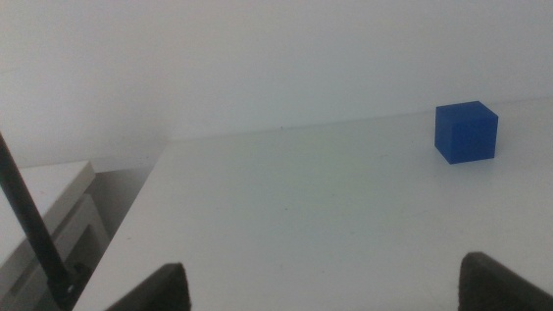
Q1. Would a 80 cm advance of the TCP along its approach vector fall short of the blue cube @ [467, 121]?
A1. No.

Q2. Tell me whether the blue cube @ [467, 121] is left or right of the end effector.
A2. Right.

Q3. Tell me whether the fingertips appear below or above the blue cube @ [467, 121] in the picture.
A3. Below.

